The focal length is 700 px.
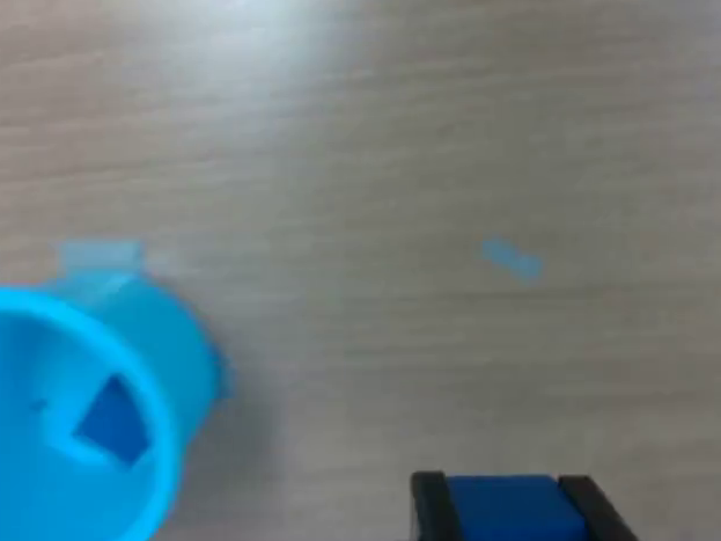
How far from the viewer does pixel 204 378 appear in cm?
27.0

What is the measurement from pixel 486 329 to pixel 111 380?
14.4cm

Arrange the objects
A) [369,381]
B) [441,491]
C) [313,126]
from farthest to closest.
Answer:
[369,381]
[313,126]
[441,491]

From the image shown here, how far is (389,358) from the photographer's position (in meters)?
0.282

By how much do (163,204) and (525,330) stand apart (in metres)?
0.148

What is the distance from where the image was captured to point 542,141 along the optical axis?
25.7 cm

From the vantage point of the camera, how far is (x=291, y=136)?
0.265 m

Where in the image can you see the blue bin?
(92, 412)

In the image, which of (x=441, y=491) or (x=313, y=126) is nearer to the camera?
(x=441, y=491)

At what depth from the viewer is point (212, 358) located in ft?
0.930

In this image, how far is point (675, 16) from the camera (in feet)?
0.802

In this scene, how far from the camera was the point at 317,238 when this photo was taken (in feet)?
0.894

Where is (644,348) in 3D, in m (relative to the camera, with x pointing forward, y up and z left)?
(0.272, -0.030, -0.108)

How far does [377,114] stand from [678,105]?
10.6 cm

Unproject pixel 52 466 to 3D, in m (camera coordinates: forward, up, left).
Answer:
(0.284, -0.078, 0.122)

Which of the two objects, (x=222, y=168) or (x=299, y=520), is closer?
(x=222, y=168)

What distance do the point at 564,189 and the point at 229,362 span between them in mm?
147

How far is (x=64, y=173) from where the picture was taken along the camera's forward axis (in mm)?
275
